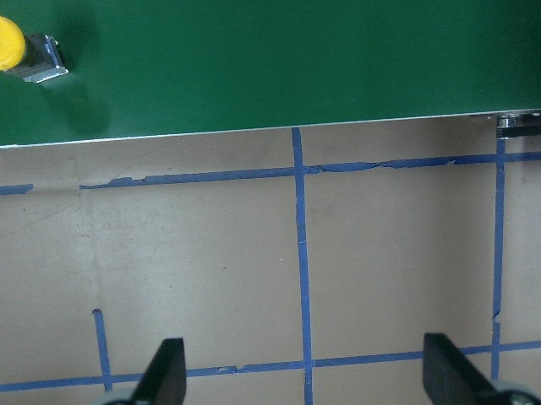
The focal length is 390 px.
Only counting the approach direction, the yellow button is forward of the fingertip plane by fifteen centimetres.
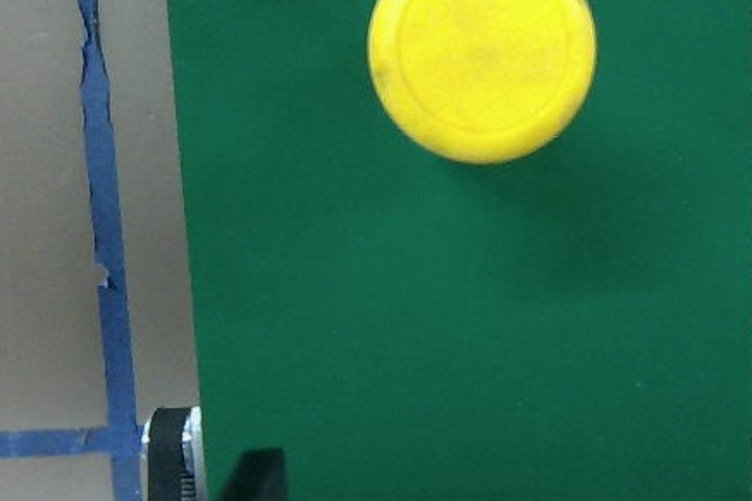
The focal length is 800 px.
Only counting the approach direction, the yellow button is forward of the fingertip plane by one centimetre.
